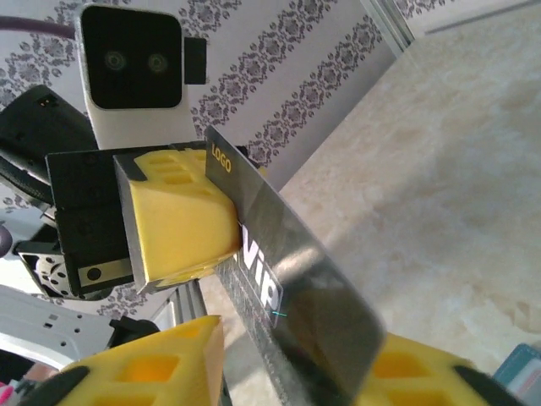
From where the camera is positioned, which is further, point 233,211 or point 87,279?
point 87,279

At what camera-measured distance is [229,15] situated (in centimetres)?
65.1

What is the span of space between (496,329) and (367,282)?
0.457 ft

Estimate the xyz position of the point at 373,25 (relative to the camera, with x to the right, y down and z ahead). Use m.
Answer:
(0.234, -0.412, 0.752)

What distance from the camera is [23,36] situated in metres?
0.54

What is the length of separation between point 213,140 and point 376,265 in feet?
1.07

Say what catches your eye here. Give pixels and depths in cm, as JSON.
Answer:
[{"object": "card holder", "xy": [521, 373], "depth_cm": 22.2}, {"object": "dark credit card", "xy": [303, 288], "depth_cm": 7.1}]

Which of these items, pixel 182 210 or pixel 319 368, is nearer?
pixel 319 368

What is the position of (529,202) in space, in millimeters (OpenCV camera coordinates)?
(239, -4, 304)

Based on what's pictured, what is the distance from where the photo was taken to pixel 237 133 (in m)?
0.71

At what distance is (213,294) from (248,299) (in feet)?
1.77

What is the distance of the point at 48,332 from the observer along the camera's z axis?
0.36 metres

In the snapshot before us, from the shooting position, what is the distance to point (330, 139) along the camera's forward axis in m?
0.69

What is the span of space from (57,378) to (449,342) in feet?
0.97

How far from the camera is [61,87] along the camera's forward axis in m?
0.57

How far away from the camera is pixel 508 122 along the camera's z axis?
15.06 inches

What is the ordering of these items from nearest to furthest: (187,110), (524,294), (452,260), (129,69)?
(129,69) → (187,110) → (524,294) → (452,260)

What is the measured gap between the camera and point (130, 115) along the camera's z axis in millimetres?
154
